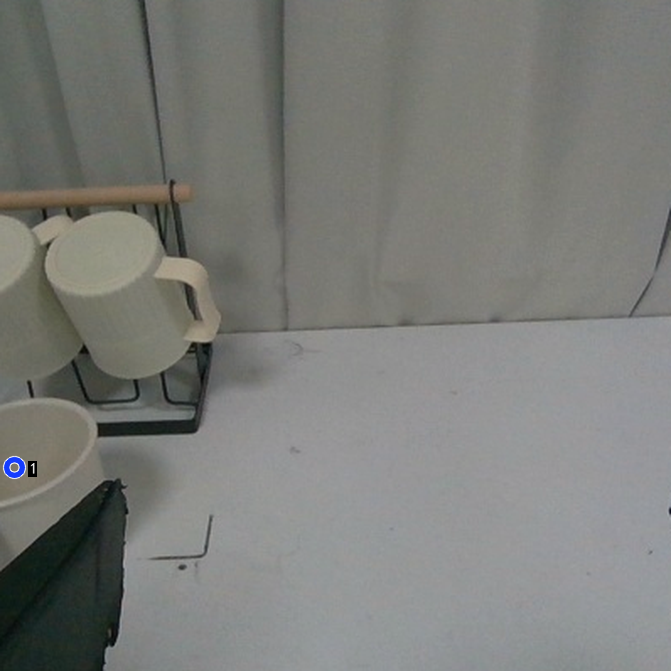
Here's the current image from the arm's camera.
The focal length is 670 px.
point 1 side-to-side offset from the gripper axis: left: 20 centimetres
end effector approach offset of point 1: 25 centimetres
